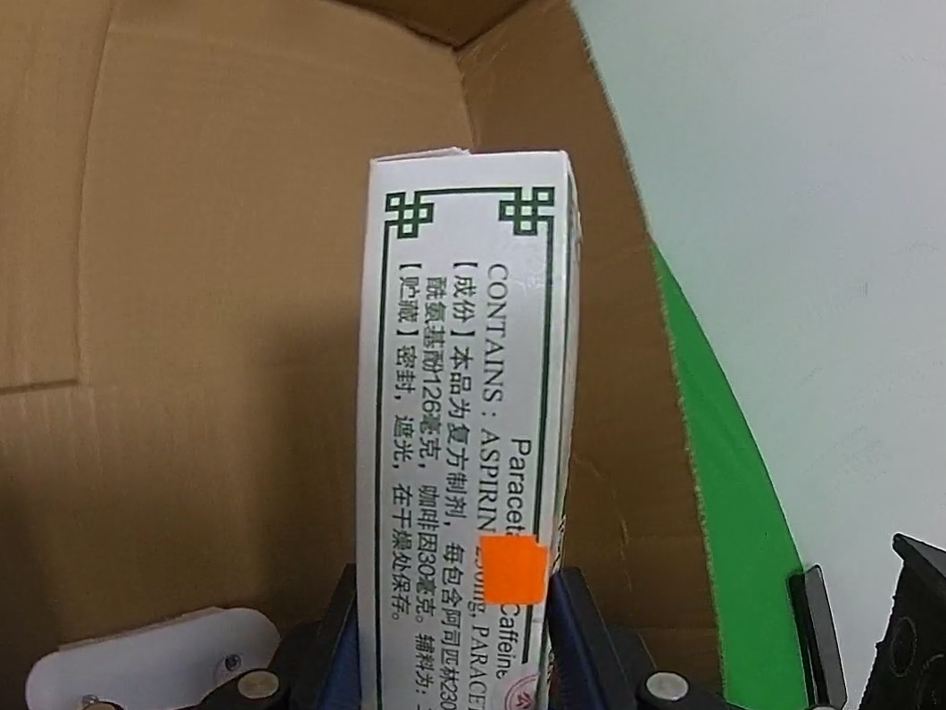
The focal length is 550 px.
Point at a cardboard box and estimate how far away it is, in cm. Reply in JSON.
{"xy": [475, 238], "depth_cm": 9.2}
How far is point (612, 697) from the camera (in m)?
0.073
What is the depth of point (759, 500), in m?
0.467
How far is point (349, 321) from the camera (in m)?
0.166
